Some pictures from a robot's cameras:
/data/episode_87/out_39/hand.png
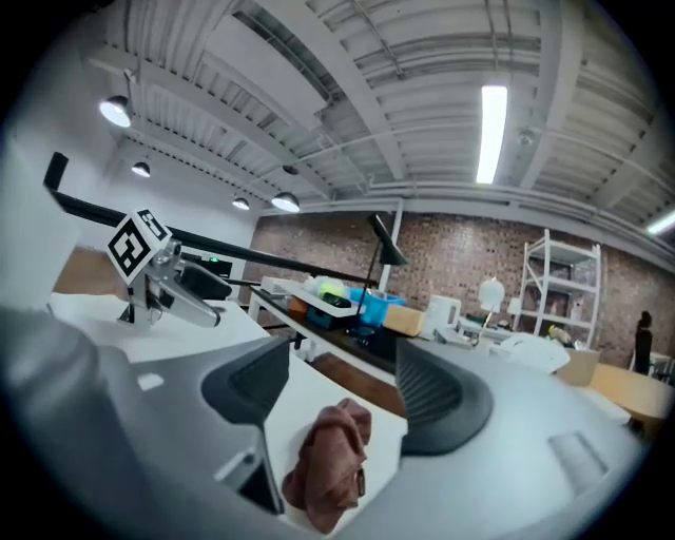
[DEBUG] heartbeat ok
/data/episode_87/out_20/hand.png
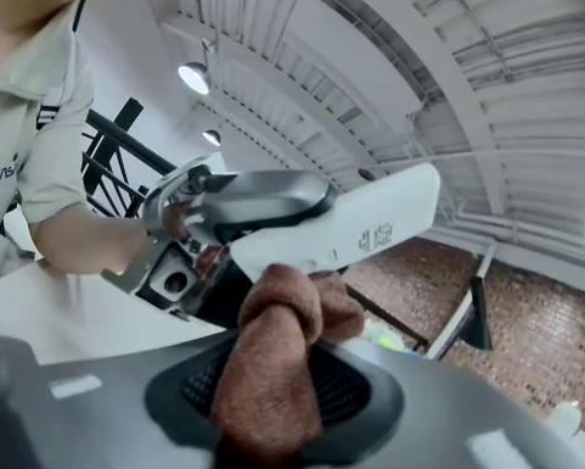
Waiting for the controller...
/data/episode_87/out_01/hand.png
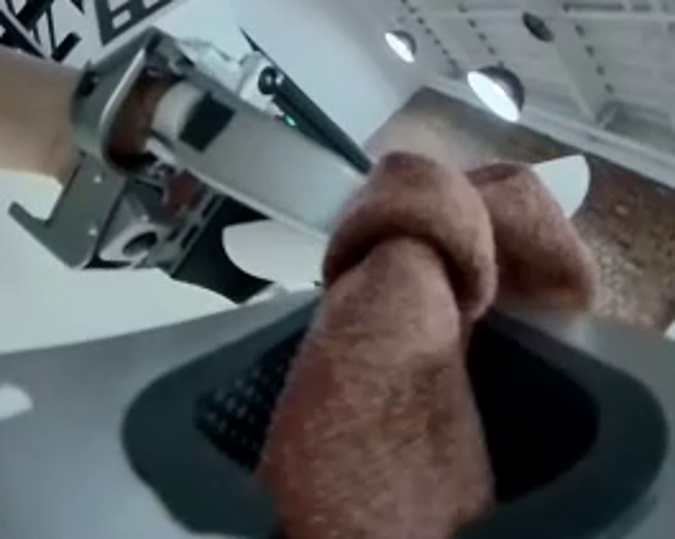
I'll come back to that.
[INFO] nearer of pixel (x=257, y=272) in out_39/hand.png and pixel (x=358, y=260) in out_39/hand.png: pixel (x=358, y=260) in out_39/hand.png
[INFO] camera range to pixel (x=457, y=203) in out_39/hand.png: 2.19 meters
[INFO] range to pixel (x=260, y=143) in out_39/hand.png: 2.20 meters
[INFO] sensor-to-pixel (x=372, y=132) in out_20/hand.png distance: 2.48 meters
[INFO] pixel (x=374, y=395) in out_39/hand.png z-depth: 1.13 meters
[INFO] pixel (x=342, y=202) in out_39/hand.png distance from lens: 3.47 meters
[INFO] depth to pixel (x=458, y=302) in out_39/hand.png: 0.80 meters
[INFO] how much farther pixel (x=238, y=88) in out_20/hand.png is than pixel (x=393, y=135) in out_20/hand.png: 0.95 meters
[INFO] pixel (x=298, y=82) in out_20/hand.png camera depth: 2.34 meters
